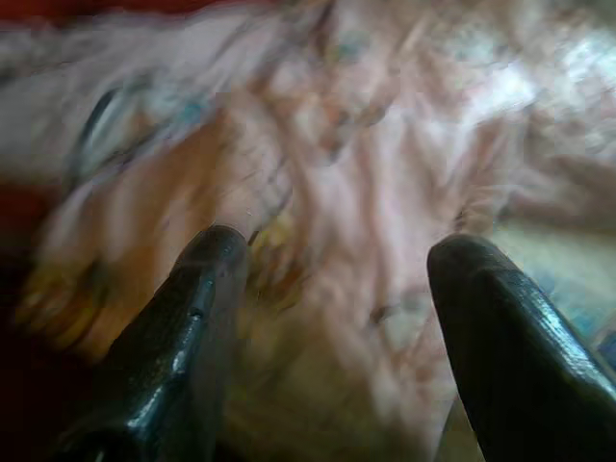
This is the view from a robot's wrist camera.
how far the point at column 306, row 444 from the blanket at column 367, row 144 About 32.9 cm.
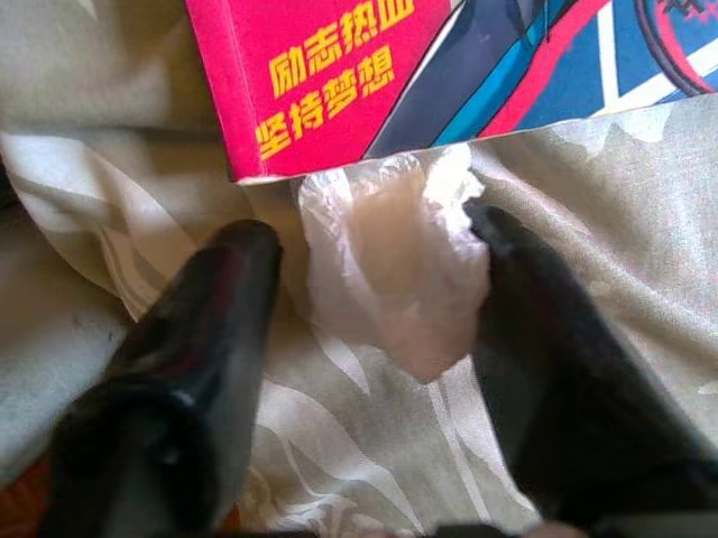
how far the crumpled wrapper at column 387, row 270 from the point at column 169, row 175 About 5.3 cm.
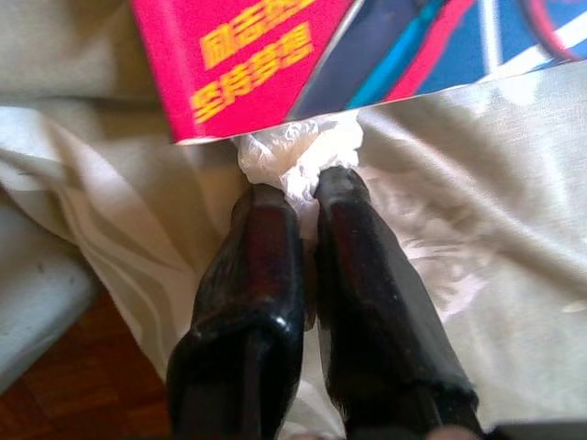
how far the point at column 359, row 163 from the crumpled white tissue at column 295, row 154 About 2.6 cm.
